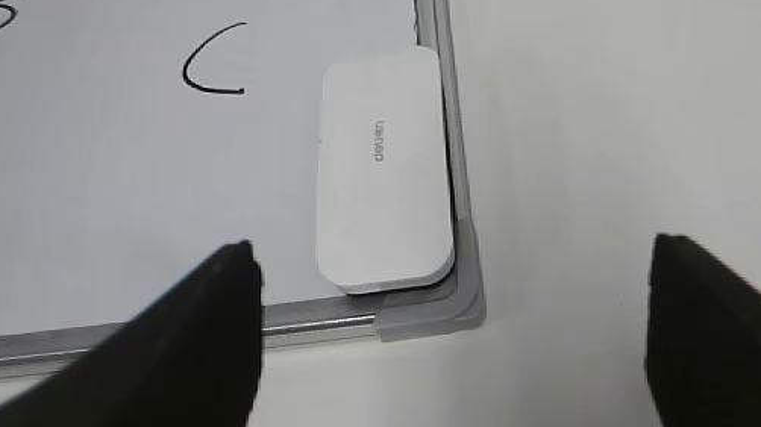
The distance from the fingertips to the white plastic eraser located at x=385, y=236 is 8.1 inches.
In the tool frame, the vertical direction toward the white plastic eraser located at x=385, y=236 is down.
